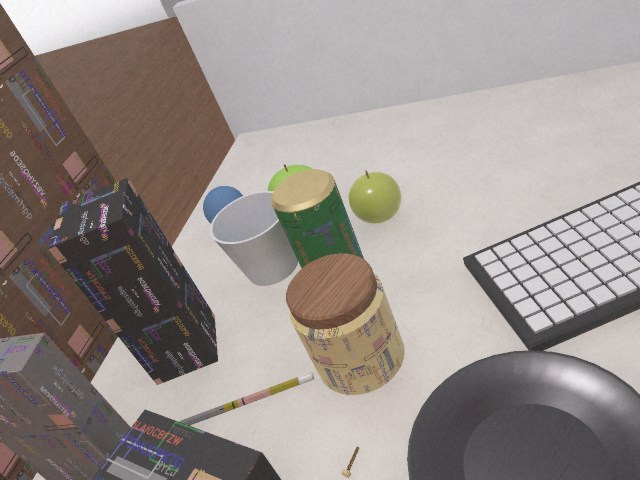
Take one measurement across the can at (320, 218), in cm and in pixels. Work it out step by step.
Physical size ~ 6.3 cm
Edge pixels: (285, 232), (345, 209)
Apparent size = sqrt((345 - 285)**2 + (232 - 209)**2) = 64 px
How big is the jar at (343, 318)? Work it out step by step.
Physical size ~ 12.1 cm
Edge pixels: (315, 260), (378, 387)
Apparent size = sqrt((378 - 315)**2 + (387 - 260)**2) = 142 px
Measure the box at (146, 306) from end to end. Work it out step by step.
Physical size ~ 20.4 cm
Edge pixels: (78, 197), (188, 372)
Apparent size = sqrt((188 - 78)**2 + (372 - 197)**2) = 207 px
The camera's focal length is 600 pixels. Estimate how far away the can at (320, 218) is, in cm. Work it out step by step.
Depth = focal length * physical size / apparent size = 600 * 6.3 / 64 = 59.1 cm
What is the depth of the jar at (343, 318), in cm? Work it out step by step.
Depth = focal length * physical size / apparent size = 600 * 12.1 / 142 = 51.1 cm
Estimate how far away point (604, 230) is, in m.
0.556
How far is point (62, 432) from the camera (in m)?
0.490
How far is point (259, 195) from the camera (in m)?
0.686
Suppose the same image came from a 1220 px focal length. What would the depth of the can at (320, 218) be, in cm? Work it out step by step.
Depth = focal length * physical size / apparent size = 1220 * 6.3 / 64 = 120.1 cm
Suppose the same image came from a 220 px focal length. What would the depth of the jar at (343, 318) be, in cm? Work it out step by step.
Depth = focal length * physical size / apparent size = 220 * 12.1 / 142 = 18.7 cm
